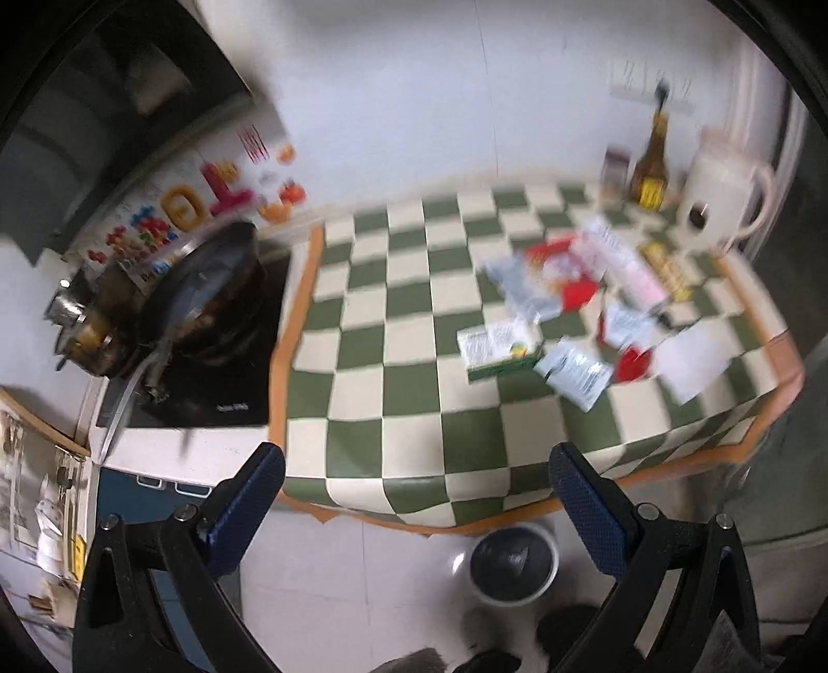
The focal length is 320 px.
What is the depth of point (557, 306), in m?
0.42
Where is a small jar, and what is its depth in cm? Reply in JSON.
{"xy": [616, 174], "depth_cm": 50.2}
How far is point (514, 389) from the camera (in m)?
0.37
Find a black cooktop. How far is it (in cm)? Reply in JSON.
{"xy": [228, 378], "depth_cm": 47.0}
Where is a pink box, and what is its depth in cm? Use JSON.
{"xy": [626, 264], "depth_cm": 44.0}
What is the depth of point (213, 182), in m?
0.53
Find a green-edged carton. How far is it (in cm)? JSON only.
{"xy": [500, 347], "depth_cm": 40.4}
